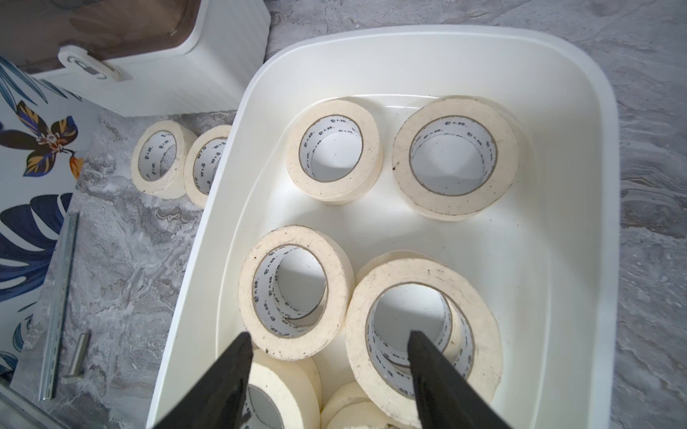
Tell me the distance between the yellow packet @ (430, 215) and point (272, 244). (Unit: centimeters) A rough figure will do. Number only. Yellow packet not found
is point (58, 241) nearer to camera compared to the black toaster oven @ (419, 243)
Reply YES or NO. No black toaster oven visible
